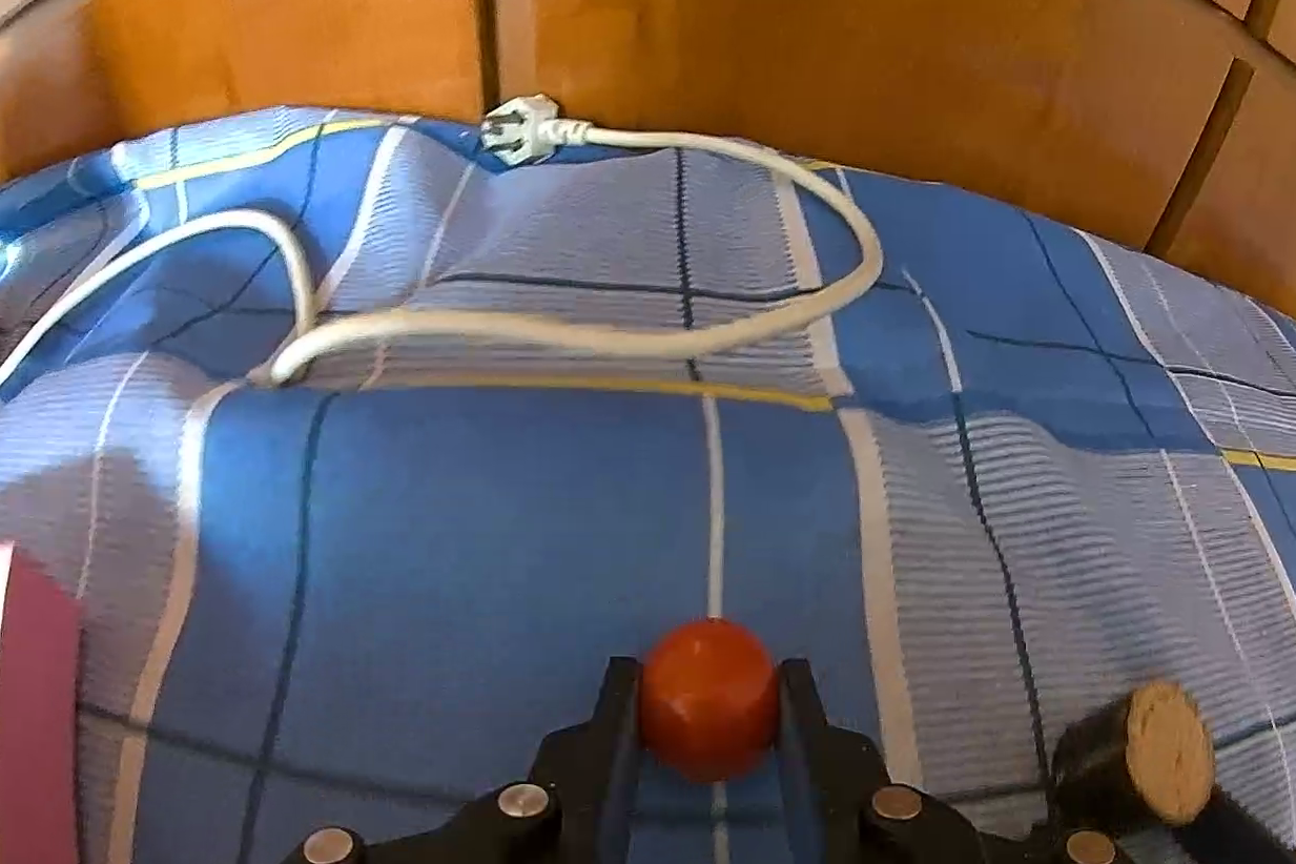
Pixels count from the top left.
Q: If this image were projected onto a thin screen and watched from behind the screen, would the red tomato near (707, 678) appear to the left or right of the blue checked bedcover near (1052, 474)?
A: Right
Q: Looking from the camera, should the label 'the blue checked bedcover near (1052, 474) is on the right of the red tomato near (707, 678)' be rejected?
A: No
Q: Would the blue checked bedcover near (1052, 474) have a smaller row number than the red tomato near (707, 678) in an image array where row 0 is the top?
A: Yes
